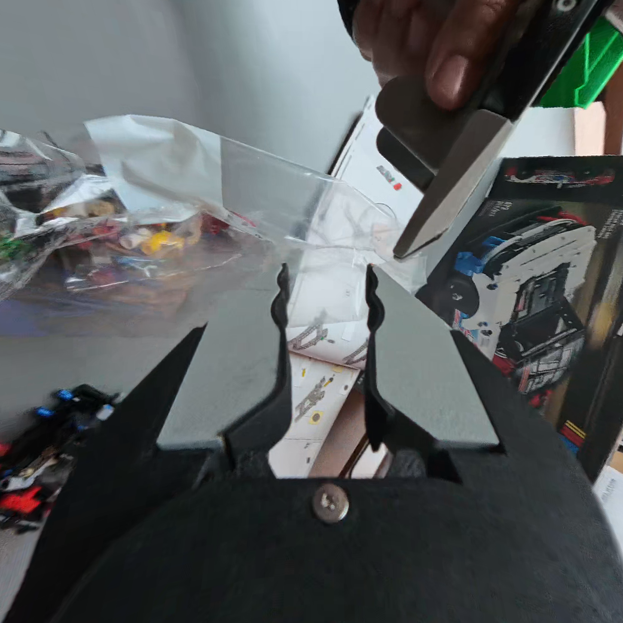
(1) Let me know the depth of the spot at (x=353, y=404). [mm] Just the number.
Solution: 469
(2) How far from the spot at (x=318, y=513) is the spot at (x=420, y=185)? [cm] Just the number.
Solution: 15.1
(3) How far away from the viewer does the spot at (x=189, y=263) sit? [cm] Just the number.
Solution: 23.6
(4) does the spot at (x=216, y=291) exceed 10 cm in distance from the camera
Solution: Yes.
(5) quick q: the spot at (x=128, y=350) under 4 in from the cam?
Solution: No.
